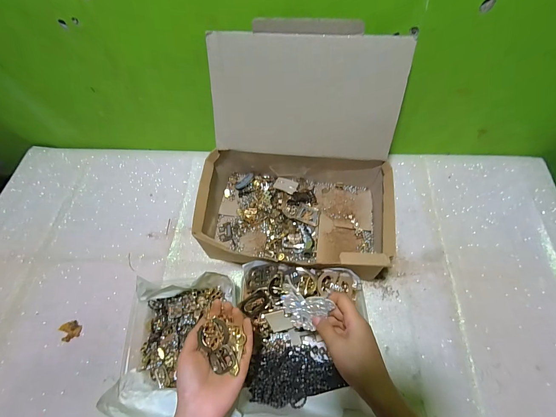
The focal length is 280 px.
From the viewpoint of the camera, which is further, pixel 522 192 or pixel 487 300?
pixel 522 192

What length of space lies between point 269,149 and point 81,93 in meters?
0.389

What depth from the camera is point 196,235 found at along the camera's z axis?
1.475ft

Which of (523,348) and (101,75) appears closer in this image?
(523,348)

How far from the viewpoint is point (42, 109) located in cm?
58.7

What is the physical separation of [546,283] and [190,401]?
58.8 cm

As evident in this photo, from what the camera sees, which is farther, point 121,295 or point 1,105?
point 1,105

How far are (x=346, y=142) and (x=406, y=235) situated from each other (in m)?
0.217

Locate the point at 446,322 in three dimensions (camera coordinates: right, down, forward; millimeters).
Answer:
(282, 190, 461)

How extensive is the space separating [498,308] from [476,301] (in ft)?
0.111

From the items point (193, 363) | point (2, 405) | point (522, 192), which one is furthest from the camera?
point (522, 192)

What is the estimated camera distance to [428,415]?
0.406 metres

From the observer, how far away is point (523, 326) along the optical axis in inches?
17.68

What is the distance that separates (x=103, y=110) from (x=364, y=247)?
60.0cm

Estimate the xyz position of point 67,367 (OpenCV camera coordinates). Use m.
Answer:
(-0.348, 0.263, 0.456)

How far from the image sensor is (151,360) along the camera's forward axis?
1.391 ft

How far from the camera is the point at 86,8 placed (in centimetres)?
40.2

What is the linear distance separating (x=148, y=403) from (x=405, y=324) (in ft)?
1.322

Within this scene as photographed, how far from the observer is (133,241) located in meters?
0.563

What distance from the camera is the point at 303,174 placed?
58.0 centimetres

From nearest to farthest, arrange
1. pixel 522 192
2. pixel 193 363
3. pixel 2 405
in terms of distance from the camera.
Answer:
pixel 193 363 → pixel 2 405 → pixel 522 192

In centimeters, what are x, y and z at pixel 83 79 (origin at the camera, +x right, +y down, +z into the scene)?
(-36.5, -24.3, 51.8)

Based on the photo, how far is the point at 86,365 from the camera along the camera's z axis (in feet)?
1.496
